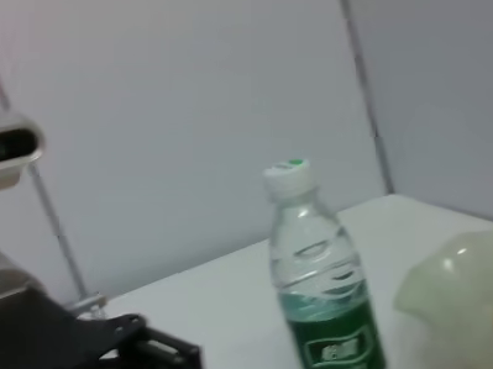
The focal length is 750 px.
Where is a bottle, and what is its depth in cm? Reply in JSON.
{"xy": [319, 279], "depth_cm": 46.6}
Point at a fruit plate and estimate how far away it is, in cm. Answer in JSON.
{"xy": [456, 290], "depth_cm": 58.3}
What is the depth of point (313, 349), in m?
0.479
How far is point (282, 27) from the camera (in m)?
0.865
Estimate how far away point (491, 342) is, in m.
0.442
